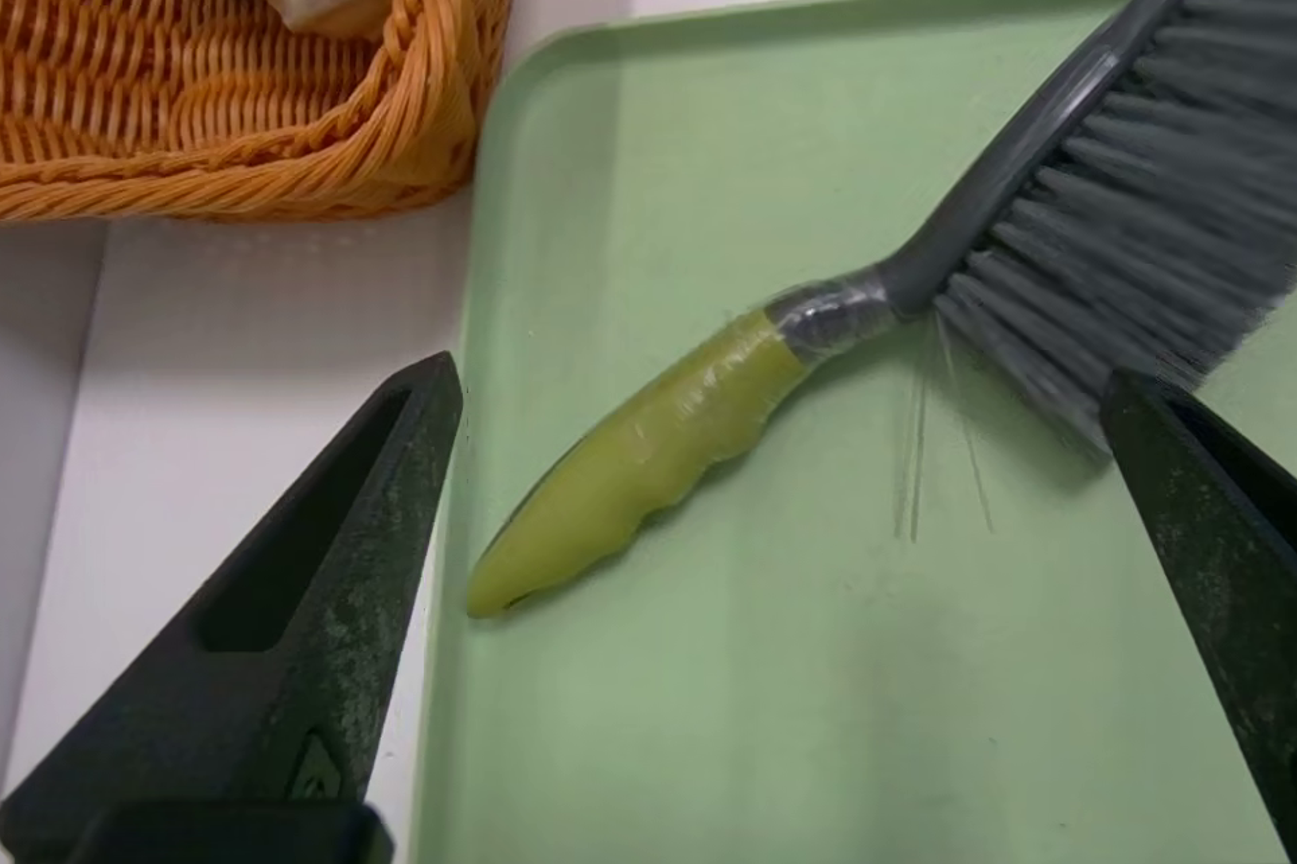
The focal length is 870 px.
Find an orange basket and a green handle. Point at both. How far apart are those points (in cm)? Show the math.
Orange basket: at (94, 89), depth: about 29.4 cm
Green handle: at (692, 419), depth: about 22.5 cm
Difference across the image: about 23.6 cm
Depth difference = 29.4 - 22.5 = 6.9 cm
Total distance = sqrt(difference across the image^2 + depth difference^2) = sqrt(23.6^2 + 6.9^2) = 24.6 cm
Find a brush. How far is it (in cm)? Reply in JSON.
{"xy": [1152, 199], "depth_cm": 18.9}
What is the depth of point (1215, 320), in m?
0.18
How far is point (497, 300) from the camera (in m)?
0.28
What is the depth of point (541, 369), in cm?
26.9
